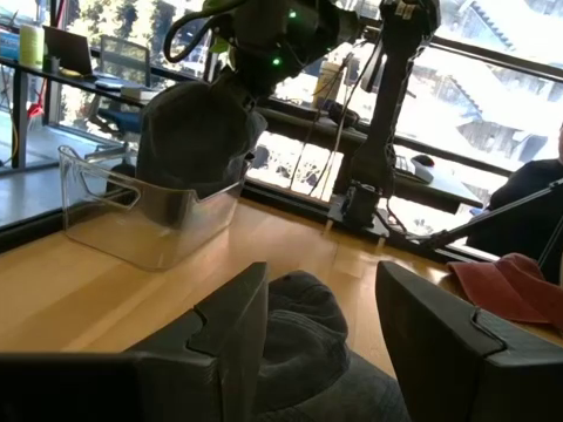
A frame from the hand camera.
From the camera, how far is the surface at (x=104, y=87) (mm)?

2092 mm from the camera.

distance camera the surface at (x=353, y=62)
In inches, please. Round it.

About 56 in from the camera.

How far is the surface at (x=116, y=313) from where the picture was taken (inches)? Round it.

14 in or so.

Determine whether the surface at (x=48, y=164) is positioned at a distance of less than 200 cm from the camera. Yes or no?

No

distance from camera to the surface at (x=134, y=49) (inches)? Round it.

Roughly 132 in from the viewpoint.

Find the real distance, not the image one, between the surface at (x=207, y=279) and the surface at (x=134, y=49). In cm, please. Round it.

Estimated: 347 cm.

